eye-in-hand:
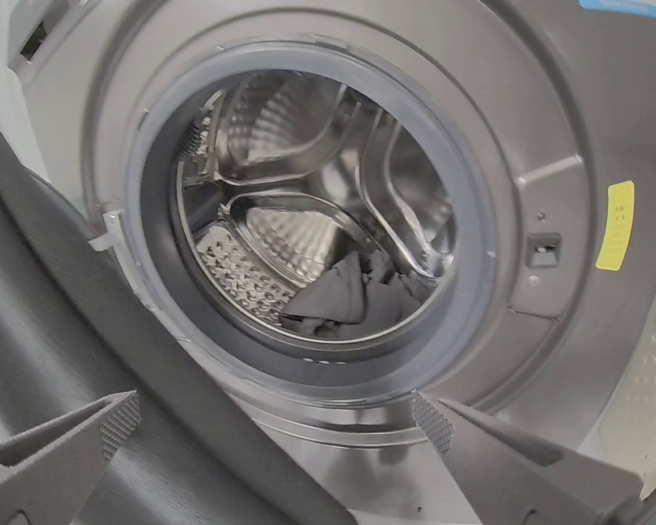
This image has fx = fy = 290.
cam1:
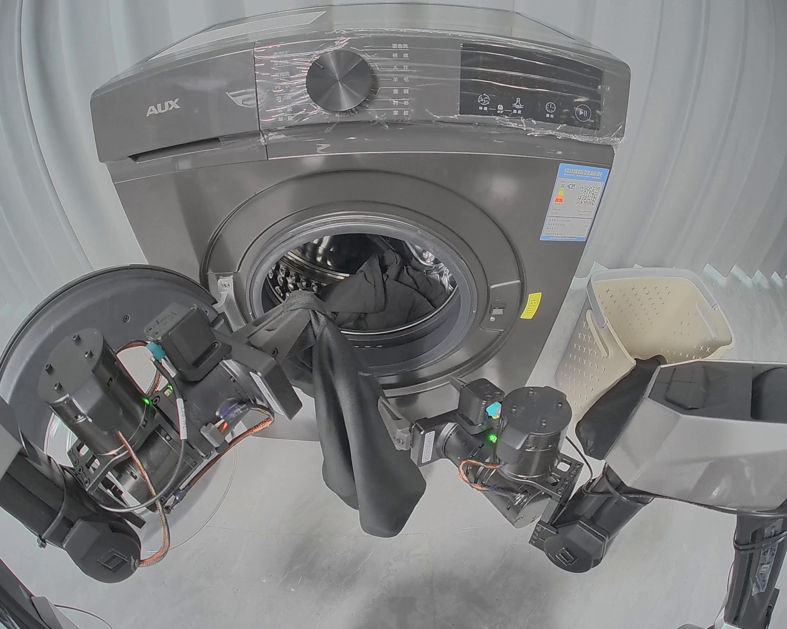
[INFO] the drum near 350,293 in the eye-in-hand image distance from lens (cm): 44
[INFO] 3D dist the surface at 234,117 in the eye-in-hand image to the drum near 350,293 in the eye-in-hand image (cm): 38
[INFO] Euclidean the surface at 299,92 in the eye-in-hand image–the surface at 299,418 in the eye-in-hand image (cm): 48
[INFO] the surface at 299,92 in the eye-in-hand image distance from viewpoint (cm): 44
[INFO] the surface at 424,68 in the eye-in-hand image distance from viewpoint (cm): 15
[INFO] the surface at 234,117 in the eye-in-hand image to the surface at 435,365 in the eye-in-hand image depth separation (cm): 26
